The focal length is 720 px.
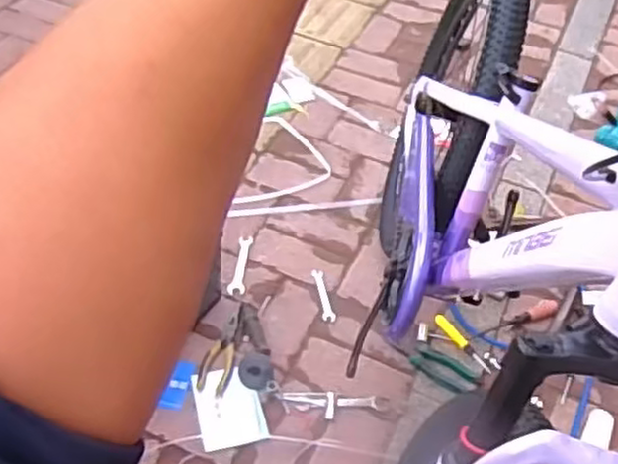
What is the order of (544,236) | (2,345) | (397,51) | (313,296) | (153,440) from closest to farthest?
(2,345) < (544,236) < (153,440) < (313,296) < (397,51)

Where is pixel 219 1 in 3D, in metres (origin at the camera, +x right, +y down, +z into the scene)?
(-0.027, -0.069, 0.217)

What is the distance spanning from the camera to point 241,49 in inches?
8.66

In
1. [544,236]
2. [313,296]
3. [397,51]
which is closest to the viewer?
[544,236]

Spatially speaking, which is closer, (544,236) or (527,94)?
(544,236)

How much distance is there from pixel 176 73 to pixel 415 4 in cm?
203.0

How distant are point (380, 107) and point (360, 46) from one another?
26.7cm

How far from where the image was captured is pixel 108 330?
0.203 meters

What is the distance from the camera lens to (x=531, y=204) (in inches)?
61.65

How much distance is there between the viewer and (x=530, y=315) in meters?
1.315

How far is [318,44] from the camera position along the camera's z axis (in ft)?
6.179

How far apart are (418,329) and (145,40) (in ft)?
3.640

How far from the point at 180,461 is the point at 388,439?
333 mm

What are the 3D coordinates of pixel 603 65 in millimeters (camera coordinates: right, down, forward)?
(798, -449, 1968)

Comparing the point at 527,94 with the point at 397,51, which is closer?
the point at 527,94

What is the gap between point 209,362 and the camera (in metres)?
1.205

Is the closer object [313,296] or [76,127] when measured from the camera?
[76,127]

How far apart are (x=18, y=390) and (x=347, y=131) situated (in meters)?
1.502

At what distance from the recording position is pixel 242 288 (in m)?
1.338

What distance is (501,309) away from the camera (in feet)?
4.364

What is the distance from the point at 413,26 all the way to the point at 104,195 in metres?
1.961

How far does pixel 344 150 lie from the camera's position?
161.6 centimetres

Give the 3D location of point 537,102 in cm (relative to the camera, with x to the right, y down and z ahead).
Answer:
(56.2, -31.8, 178.5)
